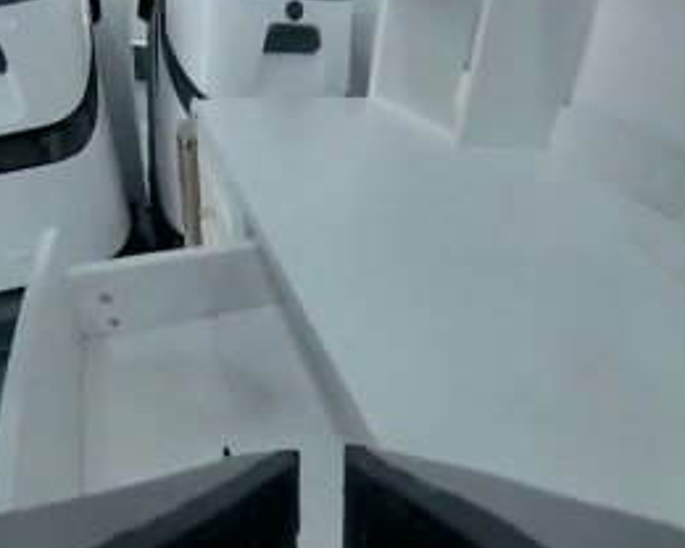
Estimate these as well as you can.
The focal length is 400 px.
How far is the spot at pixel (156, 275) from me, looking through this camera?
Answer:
14.1 in
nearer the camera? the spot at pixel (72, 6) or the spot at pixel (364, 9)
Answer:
The spot at pixel (72, 6)
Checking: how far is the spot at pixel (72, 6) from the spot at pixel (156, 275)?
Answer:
33.1 in
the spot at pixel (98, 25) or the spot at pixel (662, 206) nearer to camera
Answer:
The spot at pixel (662, 206)
